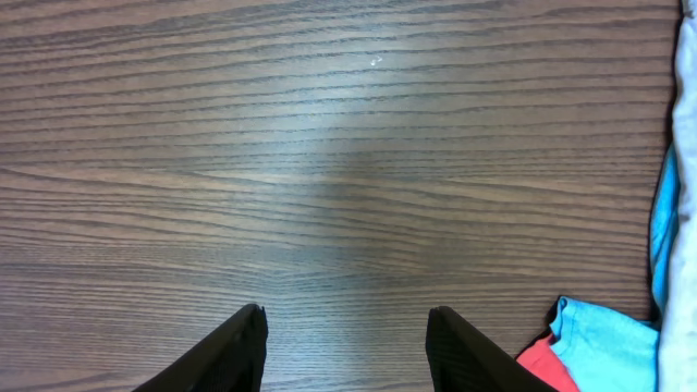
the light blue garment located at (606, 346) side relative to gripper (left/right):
right
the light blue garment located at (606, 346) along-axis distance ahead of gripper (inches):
5
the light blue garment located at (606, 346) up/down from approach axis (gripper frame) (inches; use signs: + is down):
+6
